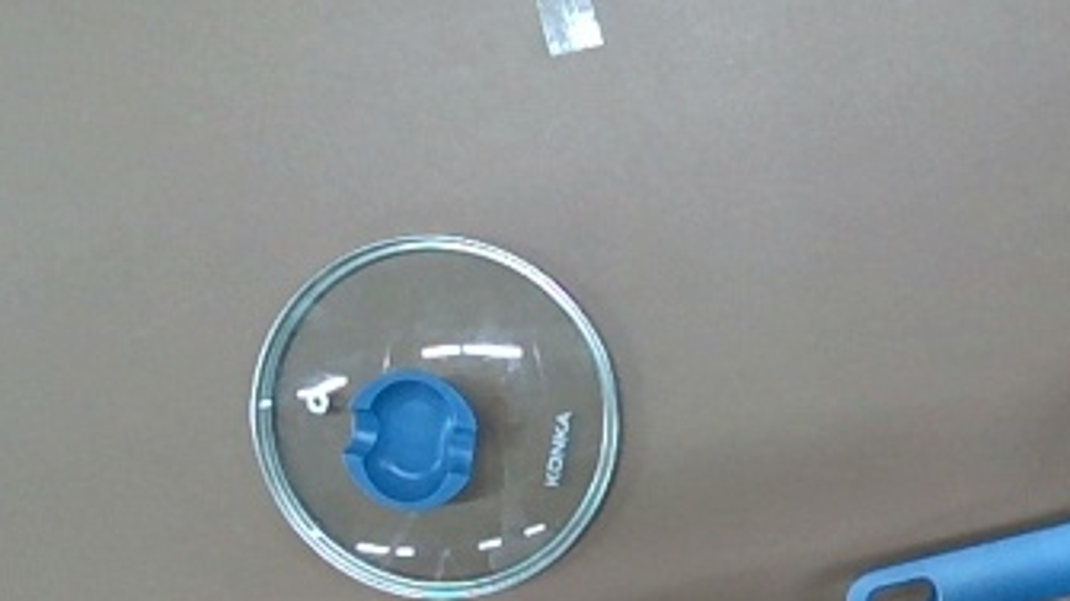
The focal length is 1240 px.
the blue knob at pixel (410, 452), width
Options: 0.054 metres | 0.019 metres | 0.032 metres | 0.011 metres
0.054 metres
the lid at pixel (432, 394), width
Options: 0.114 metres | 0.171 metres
0.171 metres
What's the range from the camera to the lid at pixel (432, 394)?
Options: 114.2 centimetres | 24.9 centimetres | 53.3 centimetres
53.3 centimetres
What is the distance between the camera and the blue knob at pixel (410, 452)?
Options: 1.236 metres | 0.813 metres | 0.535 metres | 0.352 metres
0.535 metres
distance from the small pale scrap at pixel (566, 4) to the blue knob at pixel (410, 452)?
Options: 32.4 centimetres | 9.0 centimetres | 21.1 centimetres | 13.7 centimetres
21.1 centimetres
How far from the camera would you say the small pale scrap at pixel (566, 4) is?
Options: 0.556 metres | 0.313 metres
0.556 metres
